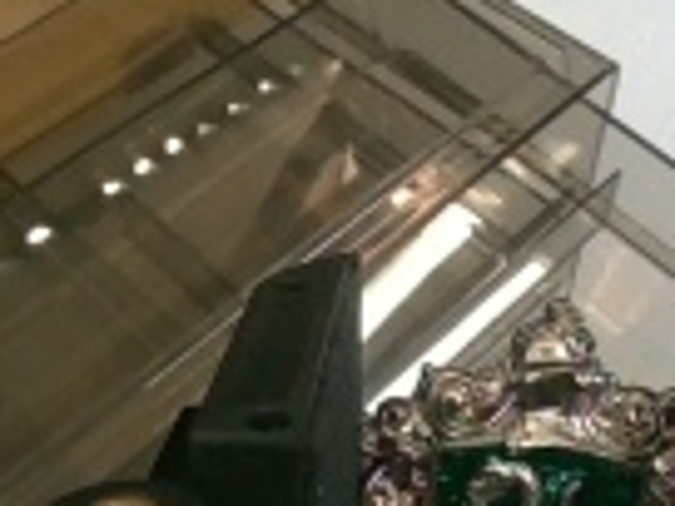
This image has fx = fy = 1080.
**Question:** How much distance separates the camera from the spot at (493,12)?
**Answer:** about 21.0 cm

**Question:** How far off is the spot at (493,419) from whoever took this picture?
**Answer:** about 8.4 cm

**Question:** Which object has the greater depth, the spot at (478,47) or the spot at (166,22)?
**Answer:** the spot at (166,22)

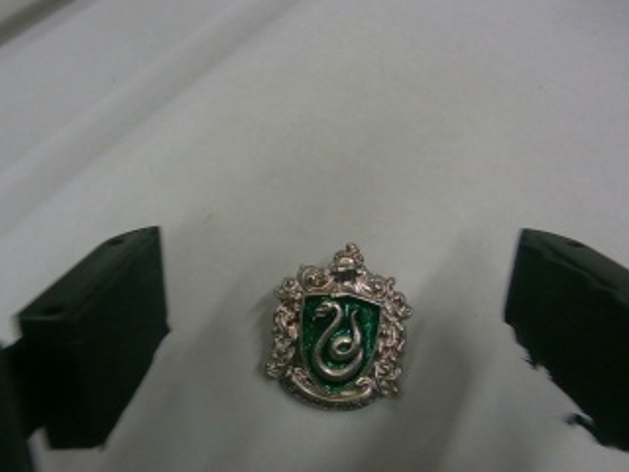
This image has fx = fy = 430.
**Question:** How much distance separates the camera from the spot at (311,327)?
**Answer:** about 10.4 cm

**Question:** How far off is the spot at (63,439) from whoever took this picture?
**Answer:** about 6.4 cm

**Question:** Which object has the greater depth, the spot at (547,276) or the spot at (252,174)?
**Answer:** the spot at (252,174)

